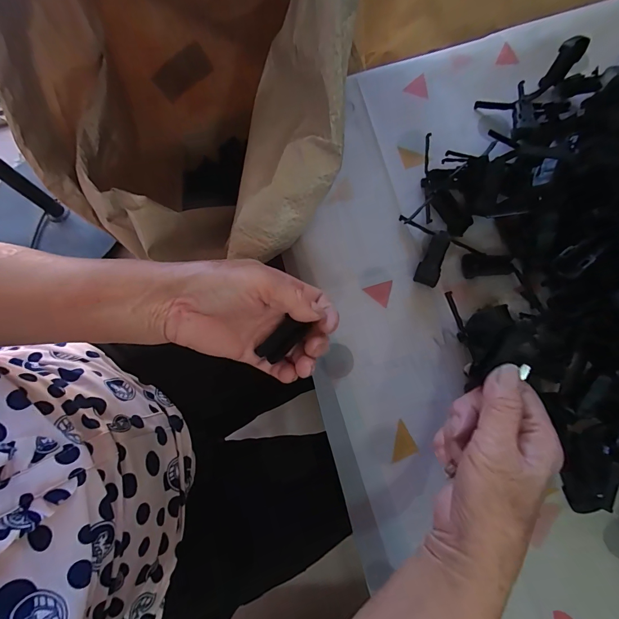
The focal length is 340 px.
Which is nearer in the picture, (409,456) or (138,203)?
(409,456)

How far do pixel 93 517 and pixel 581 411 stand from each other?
15.31 inches

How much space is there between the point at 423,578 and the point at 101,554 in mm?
228

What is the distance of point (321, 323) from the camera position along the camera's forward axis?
265 mm

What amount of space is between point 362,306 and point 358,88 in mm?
220

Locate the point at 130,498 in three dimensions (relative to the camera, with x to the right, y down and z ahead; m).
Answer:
(-0.151, 0.159, 0.290)

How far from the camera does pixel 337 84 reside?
233 millimetres

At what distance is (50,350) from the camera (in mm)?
357

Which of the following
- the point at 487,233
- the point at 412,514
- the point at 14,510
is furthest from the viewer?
the point at 487,233

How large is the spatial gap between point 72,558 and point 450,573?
0.246 meters

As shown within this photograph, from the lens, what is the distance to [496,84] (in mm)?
349

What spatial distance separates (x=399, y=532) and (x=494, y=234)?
280mm

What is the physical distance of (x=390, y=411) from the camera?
30.2 centimetres

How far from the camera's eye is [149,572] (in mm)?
309

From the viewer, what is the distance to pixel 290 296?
241 mm

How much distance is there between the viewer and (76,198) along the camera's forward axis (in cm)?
37.3

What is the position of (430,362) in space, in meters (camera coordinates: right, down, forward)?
(0.109, 0.047, 0.310)

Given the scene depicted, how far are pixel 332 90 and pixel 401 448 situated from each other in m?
0.282

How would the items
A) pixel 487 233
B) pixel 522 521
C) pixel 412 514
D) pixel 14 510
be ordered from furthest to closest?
pixel 487 233, pixel 412 514, pixel 14 510, pixel 522 521

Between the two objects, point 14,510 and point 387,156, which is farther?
point 387,156

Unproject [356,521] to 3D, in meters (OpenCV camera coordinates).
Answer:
(0.042, 0.189, 0.306)

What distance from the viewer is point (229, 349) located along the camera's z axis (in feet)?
0.876

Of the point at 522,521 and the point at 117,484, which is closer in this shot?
the point at 522,521
